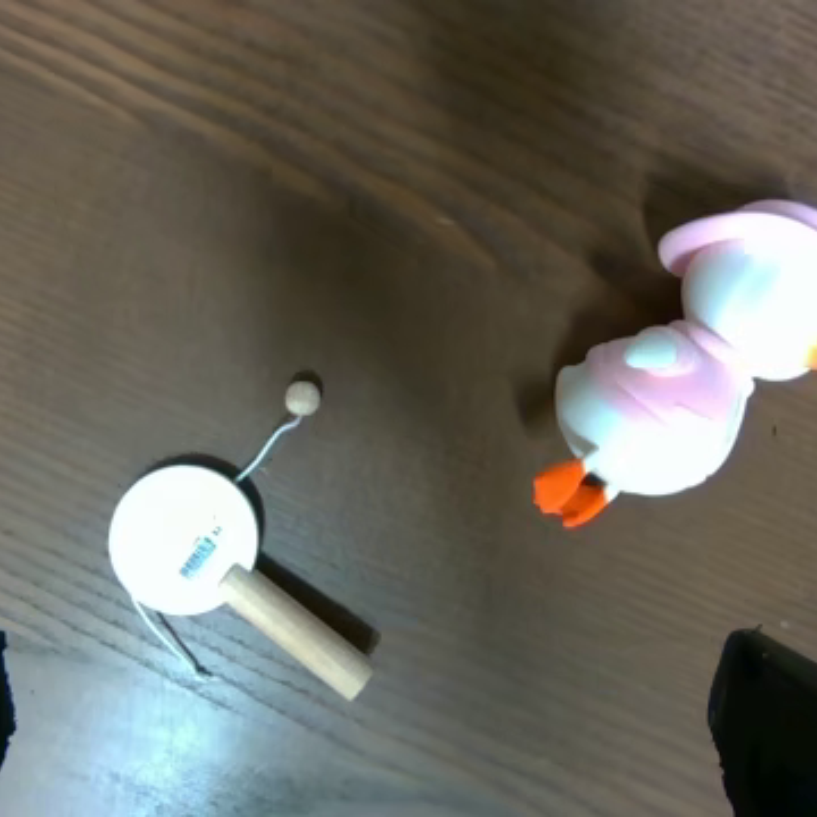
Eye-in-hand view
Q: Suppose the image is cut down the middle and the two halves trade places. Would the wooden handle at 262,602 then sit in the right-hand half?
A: Yes.
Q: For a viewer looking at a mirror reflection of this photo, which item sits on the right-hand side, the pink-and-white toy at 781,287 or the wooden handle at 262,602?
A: The wooden handle.
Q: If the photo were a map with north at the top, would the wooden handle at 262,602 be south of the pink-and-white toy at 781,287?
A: Yes.
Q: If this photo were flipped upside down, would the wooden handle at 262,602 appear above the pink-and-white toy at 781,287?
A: Yes.
